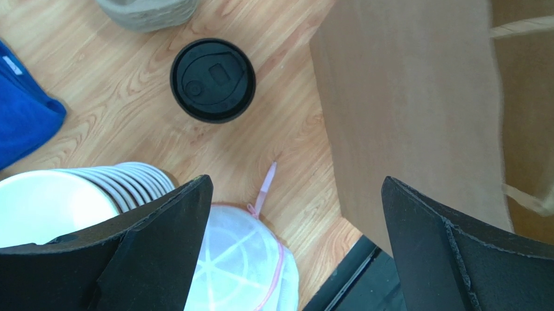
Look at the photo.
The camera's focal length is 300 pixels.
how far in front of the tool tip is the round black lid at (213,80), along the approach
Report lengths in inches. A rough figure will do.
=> 7 in
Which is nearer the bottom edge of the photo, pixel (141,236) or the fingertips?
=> Pixel (141,236)
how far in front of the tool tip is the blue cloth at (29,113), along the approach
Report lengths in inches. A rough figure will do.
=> 6 in
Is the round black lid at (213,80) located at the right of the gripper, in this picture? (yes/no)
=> No
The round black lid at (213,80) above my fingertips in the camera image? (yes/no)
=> Yes
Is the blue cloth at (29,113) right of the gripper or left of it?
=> Left
